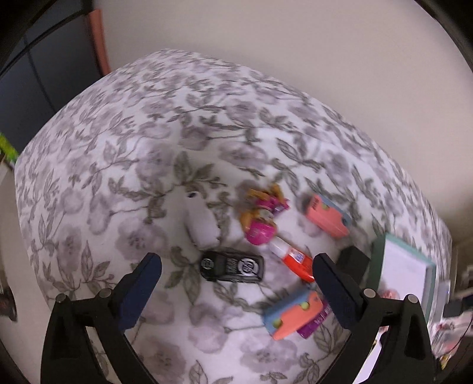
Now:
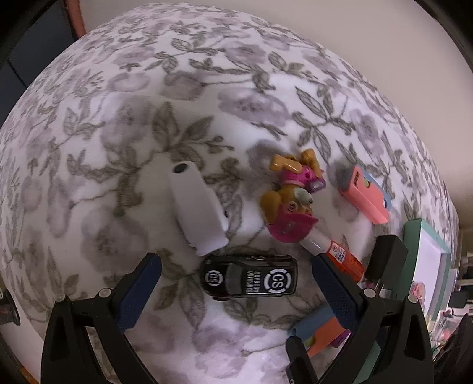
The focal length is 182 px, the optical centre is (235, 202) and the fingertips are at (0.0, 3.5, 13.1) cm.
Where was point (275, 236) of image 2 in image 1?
[249, 240]
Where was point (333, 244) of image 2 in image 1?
[292, 249]
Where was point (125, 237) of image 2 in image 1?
[151, 237]
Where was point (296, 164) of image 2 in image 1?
[265, 195]
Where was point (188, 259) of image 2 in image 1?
[192, 253]
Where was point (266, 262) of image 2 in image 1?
[241, 255]
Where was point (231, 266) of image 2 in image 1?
[218, 256]
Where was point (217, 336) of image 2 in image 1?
[207, 312]
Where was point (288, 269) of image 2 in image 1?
[255, 260]
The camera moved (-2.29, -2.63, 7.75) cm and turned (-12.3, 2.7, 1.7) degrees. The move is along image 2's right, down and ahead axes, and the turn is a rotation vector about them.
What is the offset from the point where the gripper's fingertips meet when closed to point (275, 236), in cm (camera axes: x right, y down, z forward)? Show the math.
Match in image 1: (249, 240)
Lens distortion: small
With the camera's turn undone = (249, 240) rotated by (12.3, -2.7, -1.7) degrees = (241, 200)
Parallax in y = 200 − 236 = -36 px
Pixels from centre = 200 − 202 = -2 px
Depth = (focal length × move down − pixels from centre × move ahead) ÷ parallax = (182 × (-2.63) − (-2) × 7.75) ÷ (-36) = (-478.66 − (-15.5)) ÷ (-36) = -463.16 ÷ (-36) = 12.9 cm
Right of the camera = (x − centre x) × depth ÷ focal length = (275 − 235) × 12.9 ÷ 182 = 2.8 cm
Down from the camera = (y − centre y) × depth ÷ focal length = (236 − 202) × 12.9 ÷ 182 = 2.4 cm
Offset = (right, down, depth) − fingertips = (2.8, 2.4, 12.9) − (0.0, 3.5, 13.1) = (2.8, -1.1, -0.2) cm
Between the fingers? maybe
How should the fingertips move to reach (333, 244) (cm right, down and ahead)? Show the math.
Match in image 1: (292, 249)
Lens distortion: too large to triangulate
Estimated depth ≈ 13.2 cm
Right of the camera ≈ 8.0 cm
Down from the camera ≈ 3.4 cm
Offset = (right, down, depth) − fingertips = (8.0, 3.4, 13.2) − (0.0, 3.5, 13.1) = (8.0, -0.1, 0.1) cm
Between the fingers? no
